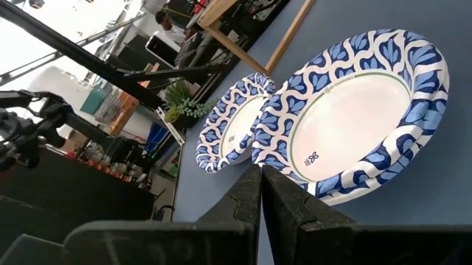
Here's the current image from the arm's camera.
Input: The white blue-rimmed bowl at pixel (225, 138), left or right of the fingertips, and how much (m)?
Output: Left 0.036 m
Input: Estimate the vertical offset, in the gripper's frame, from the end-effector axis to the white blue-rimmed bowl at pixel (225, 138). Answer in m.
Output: Down 0.103 m
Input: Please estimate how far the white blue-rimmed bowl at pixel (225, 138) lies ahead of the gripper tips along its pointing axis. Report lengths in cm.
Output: 30.8 cm
